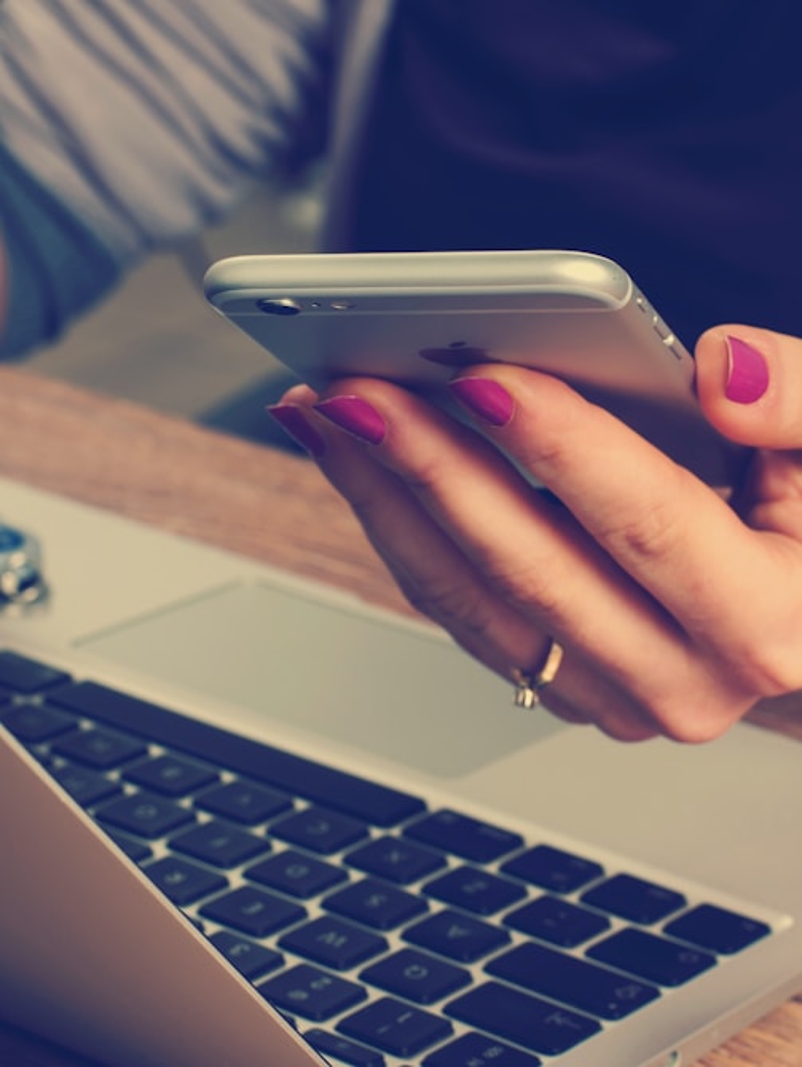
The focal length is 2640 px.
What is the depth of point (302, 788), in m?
0.486
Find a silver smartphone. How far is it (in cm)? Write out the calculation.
Pixel: (477, 327)
Opposite edges: (209, 275), (692, 375)
Size in the image = sqrt((692 - 209)^2 + (375 - 275)^2) = 493 px
Actual size: about 7.7 cm
Depth = focal length * actual size / size in the image = 2640 * 7.7 / 493 = 41.2 cm
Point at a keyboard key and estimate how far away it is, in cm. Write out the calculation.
Pixel: (241, 755)
Opposite edges: (59, 688), (416, 812)
Size in the image = sqrt((416 - 59)^2 + (812 - 688)^2) = 378 px
Actual size: about 7.1 cm
Depth = focal length * actual size / size in the image = 2640 * 7.1 / 378 = 49.6 cm
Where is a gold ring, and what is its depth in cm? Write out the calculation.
Pixel: (536, 678)
Opposite edges: (515, 705), (560, 645)
Size in the image = sqrt((560 - 515)^2 + (705 - 645)^2) = 75 px
Actual size: about 1.4 cm
Depth = focal length * actual size / size in the image = 2640 * 1.4 / 75 = 49.3 cm
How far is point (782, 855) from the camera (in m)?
0.477
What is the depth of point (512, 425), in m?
0.436
